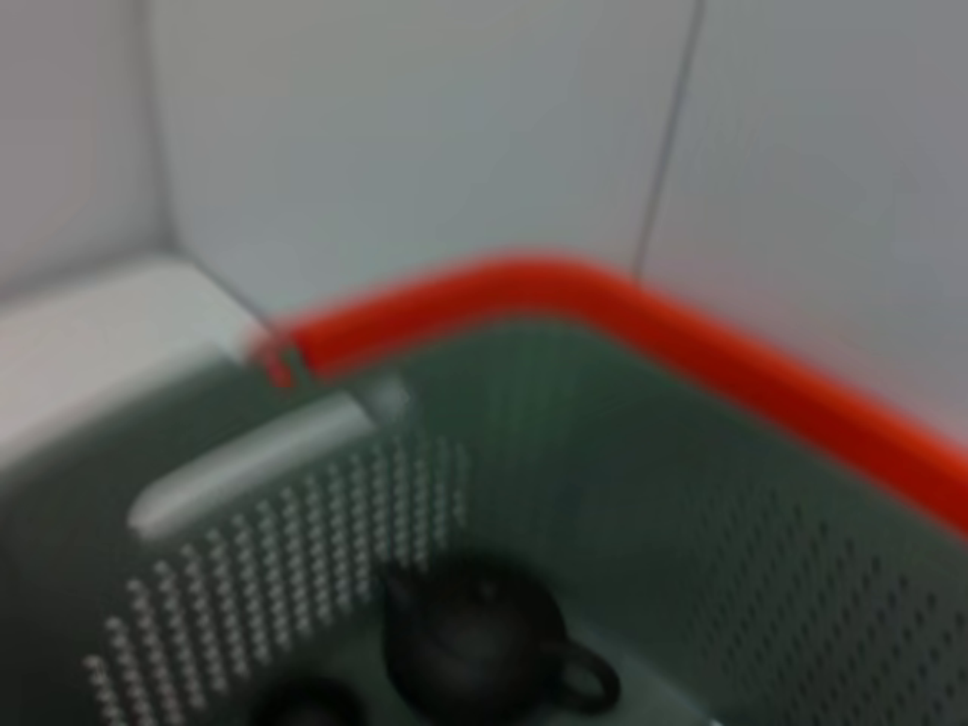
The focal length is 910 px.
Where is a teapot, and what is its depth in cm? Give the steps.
Position in the image: (477, 637)
Endpoints: (383, 651), (566, 628)
Span in the image = sqrt((566 - 383)^2 + (651 - 628)^2) = 184 px
Physical span: about 7.9 cm
Depth = focal length * physical span / span in the image = 910 * 7.9 / 184 = 39.1 cm
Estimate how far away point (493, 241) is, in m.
0.432
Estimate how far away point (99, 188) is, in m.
0.637
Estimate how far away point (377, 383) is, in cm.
34.1
